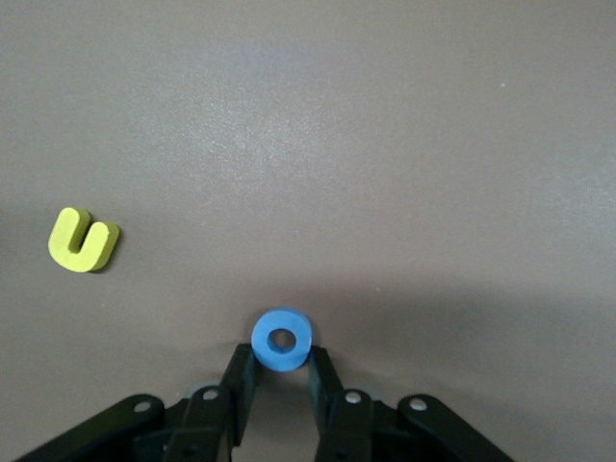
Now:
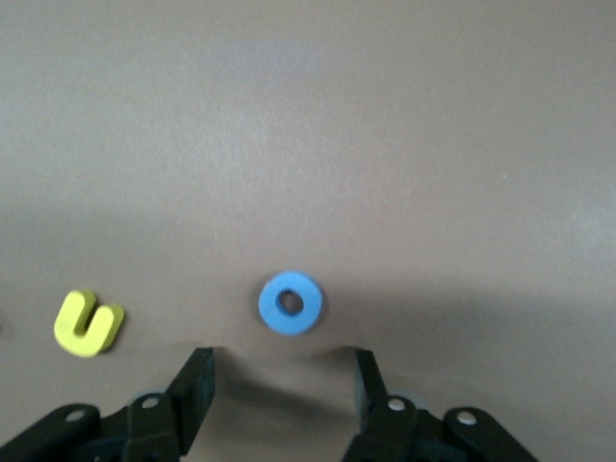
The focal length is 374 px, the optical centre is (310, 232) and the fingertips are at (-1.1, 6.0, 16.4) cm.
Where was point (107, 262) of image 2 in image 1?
[101, 181]
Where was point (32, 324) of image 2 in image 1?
[26, 242]
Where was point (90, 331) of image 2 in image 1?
[85, 247]
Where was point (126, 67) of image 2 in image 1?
out of view
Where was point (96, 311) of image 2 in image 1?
[91, 227]
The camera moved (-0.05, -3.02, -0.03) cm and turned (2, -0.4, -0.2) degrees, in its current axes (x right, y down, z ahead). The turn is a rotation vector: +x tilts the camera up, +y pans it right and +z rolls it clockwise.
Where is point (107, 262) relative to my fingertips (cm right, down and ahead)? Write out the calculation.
Same point in image 1: (101, 181)
Lens distortion: small
Corrected for the turn = (101, 181) rotated by (-2, 0.4, 0.2) degrees = (105, 194)
Disparity in y = 194 - 262 = -68 px
Pixels from centre = 194 - 232 = -38 px
Depth = (focal length × move down - pixels from centre × move ahead) / disparity = (374 × (-3.02) - (-38) × (-0.03)) / (-68) = (-1129.48 - 1.14) / (-68) = -1130.62 / (-68) = 16.6 cm
Right of the camera = (x - centre x) × depth / focal length = (107 - 310) × 16.6 / 374 = -9.0 cm
Down from the camera = (y - centre y) × depth / focal length = (262 - 232) × 16.6 / 374 = 1.3 cm
Offset = (right, down, depth) - fingertips = (-9.0, 1.3, 16.6) - (-1.1, 6.0, 16.4) = (-7.9, -4.7, 0.2) cm
Between the fingers? no
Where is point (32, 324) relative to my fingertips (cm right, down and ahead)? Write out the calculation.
Same point in image 1: (26, 242)
Lens distortion: small
Corrected for the turn = (26, 242) rotated by (-2, 0.4, 0.2) degrees = (30, 254)
Disparity in y = 254 - 324 = -70 px
Pixels from centre = 254 - 232 = 22 px
Depth = (focal length × move down - pixels from centre × move ahead) / disparity = (374 × (-3.02) - 22 × (-0.03)) / (-70) = (-1129.48 - (-0.66)) / (-70) = -1128.82 / (-70) = 16.1 cm
Right of the camera = (x - centre x) × depth / focal length = (32 - 310) × 16.1 / 374 = -12.0 cm
Down from the camera = (y - centre y) × depth / focal length = (324 - 232) × 16.1 / 374 = 4.0 cm
Offset = (right, down, depth) - fingertips = (-12.0, 4.0, 16.1) - (-1.1, 6.0, 16.4) = (-10.9, -2.0, -0.3) cm
Between the fingers? no
